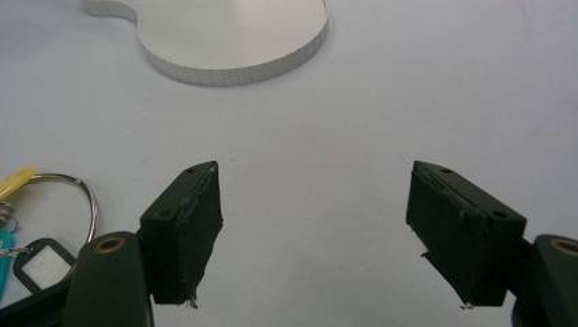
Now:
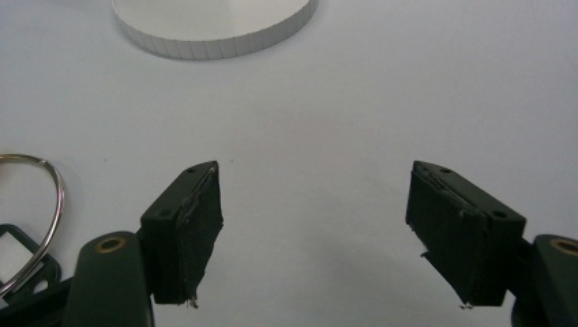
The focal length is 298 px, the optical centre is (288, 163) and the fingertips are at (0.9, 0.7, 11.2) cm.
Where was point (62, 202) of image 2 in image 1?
[96, 218]
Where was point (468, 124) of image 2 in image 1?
[470, 145]
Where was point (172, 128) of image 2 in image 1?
[193, 150]
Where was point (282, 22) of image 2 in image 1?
[295, 52]
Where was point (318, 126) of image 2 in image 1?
[327, 146]
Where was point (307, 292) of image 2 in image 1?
[316, 305]
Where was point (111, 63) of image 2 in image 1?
[137, 89]
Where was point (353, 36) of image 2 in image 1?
[361, 64]
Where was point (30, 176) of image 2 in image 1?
[66, 194]
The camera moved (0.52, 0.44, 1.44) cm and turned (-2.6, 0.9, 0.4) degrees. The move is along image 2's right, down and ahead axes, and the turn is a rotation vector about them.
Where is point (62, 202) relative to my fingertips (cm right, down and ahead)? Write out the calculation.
Same point in image 1: (96, 218)
Lens distortion: small
With the camera's turn undone = (96, 218) rotated by (2.6, -0.9, -0.4) degrees = (91, 206)
Shift in x = 91 - 62 = 29 px
Pixels from centre = 91 - 288 = -197 px
Depth = (focal length * move right - pixels from centre * move ahead) / shift = (298 * 0.52 - (-197) * 1.44) / 29 = (154.96 - (-283.68)) / 29 = 438.64 / 29 = 15.1 cm
Right of the camera ≈ -11.6 cm
Down from the camera ≈ 2.0 cm
Offset = (right, down, depth) - fingertips = (-11.6, 2.0, 15.1) - (0.9, 0.7, 11.2) = (-12.5, 1.3, 3.9) cm
Between the fingers? no
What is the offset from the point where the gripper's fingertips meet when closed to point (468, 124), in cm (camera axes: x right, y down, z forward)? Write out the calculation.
Same point in image 1: (470, 145)
Lens distortion: small
With the camera's turn undone = (470, 145) rotated by (2.6, -0.9, -0.4) degrees = (464, 130)
Shift in y = 130 - 124 = 6 px, too small to triangulate
Depth by eye ≈ 17.7 cm
Right of the camera = (x - centre x) * depth / focal length = (468 - 288) * 17.7 / 298 = 10.7 cm
Down from the camera = (y - centre y) * depth / focal length = (124 - 163) * 17.7 / 298 = -2.3 cm
Offset = (right, down, depth) - fingertips = (10.7, -2.3, 17.7) - (0.9, 0.7, 11.2) = (9.8, -3.0, 6.5) cm
Between the fingers? no
